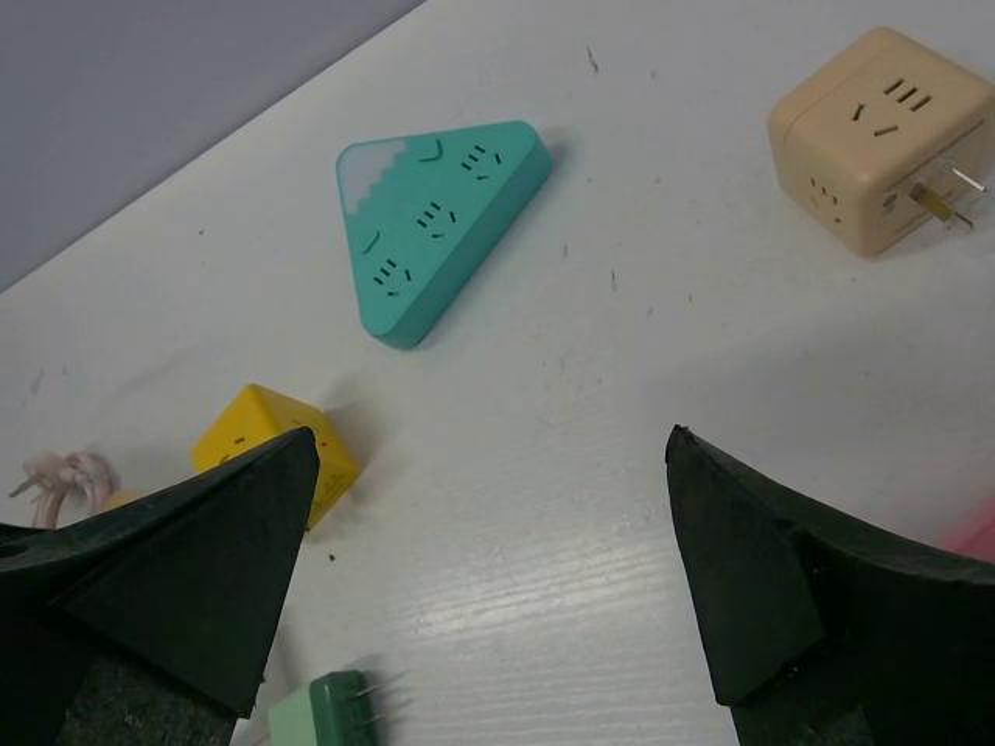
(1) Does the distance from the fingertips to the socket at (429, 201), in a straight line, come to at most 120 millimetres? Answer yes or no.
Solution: no
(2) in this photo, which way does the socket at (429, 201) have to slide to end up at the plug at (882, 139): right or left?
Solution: right
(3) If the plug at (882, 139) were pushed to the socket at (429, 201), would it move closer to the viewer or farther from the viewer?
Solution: farther
